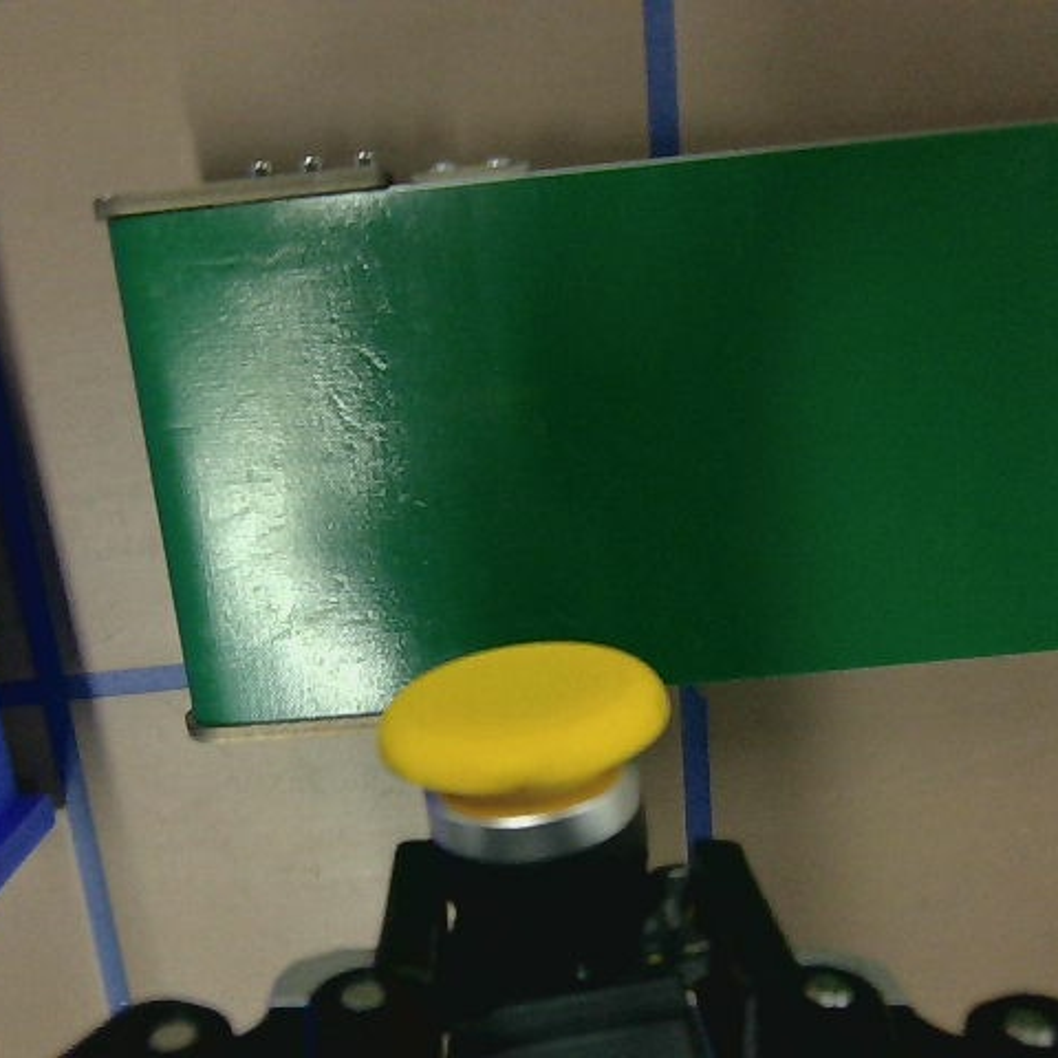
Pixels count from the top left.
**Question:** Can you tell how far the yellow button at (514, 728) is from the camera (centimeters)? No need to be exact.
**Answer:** 15 centimeters.

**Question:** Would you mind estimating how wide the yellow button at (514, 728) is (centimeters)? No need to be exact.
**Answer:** 4 centimeters.

